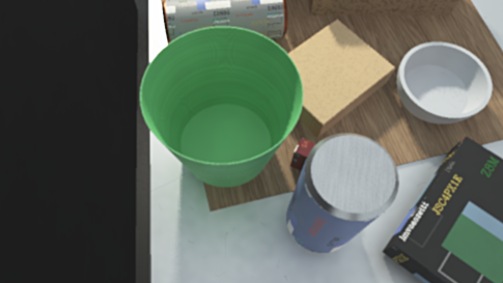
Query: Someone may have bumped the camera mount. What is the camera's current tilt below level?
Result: 63 deg
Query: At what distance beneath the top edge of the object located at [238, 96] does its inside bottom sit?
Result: 94 millimeters
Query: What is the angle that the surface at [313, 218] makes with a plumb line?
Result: 0 deg
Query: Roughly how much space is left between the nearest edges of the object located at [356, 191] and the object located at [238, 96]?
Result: 23 millimeters
